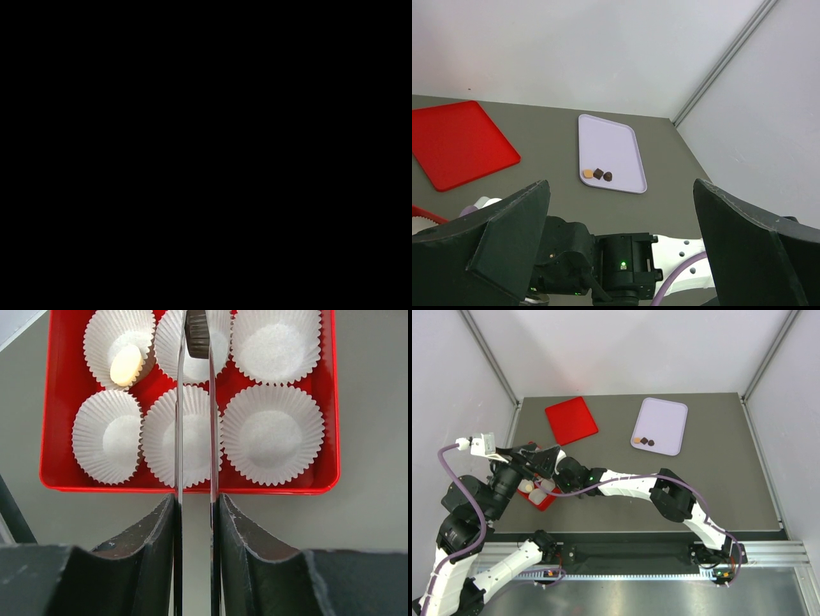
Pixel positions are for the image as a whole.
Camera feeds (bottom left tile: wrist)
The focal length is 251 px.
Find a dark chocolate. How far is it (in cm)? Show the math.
Location: (196, 336)
Edges: (186, 336), (208, 332)
Apparent size = √((208 - 186)² + (336 - 332)²) = 22 px
Actual size ≈ 1.4 cm
Distance = focal length × actual size / apparent size = 251 × 1.4 / 22 = 16.0 cm
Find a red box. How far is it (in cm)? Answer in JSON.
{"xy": [54, 446], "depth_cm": 18.6}
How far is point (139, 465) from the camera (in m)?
0.218
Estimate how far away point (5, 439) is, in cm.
26.1
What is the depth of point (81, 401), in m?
0.217
